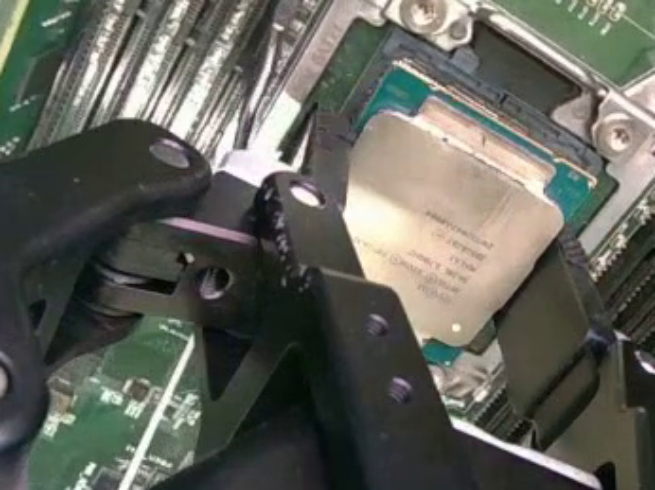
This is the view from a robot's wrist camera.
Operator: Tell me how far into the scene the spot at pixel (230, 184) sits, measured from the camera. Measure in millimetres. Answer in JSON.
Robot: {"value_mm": 121}
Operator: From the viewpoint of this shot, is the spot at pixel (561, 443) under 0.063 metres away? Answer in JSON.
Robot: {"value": false}
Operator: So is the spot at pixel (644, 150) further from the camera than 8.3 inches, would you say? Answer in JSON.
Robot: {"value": false}
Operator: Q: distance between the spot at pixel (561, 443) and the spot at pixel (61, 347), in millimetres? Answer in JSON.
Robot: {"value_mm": 76}
